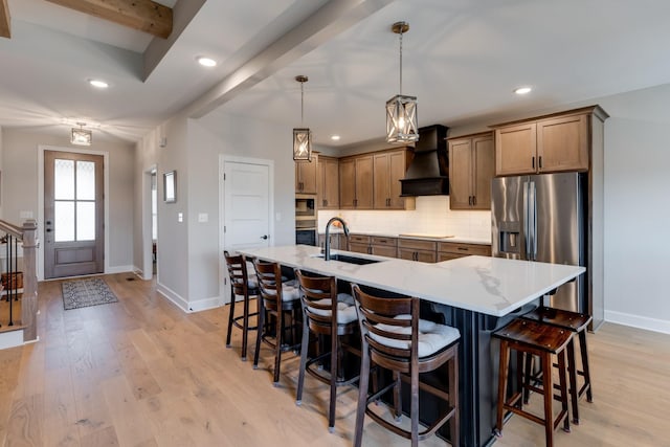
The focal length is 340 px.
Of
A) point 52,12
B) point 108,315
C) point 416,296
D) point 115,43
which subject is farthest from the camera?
point 108,315

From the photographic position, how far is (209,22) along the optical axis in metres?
2.37

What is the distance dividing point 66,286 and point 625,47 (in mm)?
7805

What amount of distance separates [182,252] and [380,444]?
351 cm

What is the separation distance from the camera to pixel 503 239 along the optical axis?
4062 mm

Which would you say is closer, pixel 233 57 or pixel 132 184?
pixel 233 57

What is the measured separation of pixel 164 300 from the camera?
4809 millimetres

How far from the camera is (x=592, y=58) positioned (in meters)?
2.95

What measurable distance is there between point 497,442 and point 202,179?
4.00 metres

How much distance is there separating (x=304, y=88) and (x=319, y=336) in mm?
2511

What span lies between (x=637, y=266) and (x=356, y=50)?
3772 mm

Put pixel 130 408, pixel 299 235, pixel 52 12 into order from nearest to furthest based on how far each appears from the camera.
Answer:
pixel 130 408 < pixel 52 12 < pixel 299 235

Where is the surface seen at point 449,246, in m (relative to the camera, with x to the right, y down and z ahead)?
(1.60, 0.32, 4.73)

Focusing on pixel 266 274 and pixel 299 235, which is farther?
pixel 299 235

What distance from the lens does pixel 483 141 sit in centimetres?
464

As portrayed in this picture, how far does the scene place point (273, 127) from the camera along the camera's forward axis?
502 centimetres

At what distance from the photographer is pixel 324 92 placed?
12.3ft

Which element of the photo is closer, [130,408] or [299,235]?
[130,408]

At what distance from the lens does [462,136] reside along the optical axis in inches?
190

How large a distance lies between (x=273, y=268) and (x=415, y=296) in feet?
4.07

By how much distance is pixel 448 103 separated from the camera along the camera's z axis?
13.6 ft

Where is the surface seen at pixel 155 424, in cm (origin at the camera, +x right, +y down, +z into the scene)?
(-110, 123, 209)

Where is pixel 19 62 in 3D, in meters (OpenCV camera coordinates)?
(-2.75, -1.40, 2.96)
